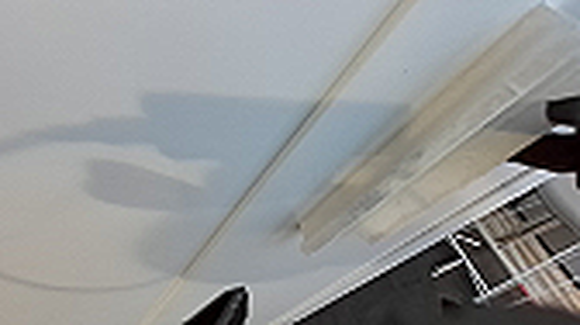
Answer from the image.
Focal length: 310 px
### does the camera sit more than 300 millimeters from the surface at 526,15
nope

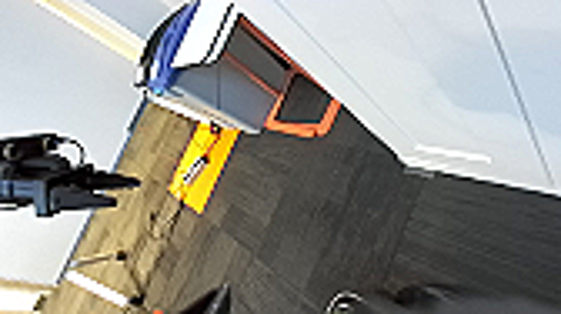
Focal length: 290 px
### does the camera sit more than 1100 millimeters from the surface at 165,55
yep

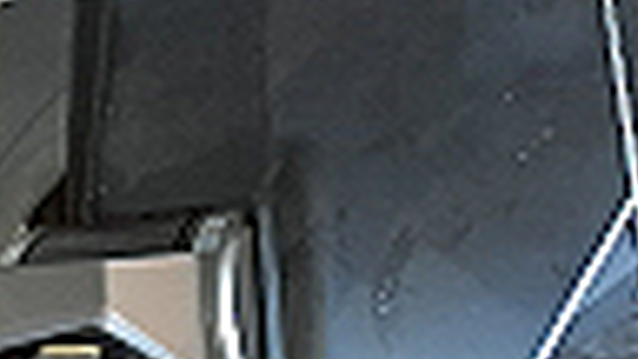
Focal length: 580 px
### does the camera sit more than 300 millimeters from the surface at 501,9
yep

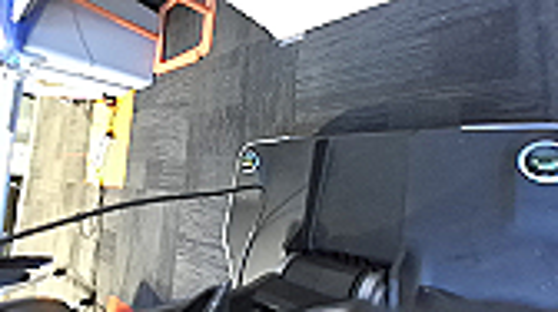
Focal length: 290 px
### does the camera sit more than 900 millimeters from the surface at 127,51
yep

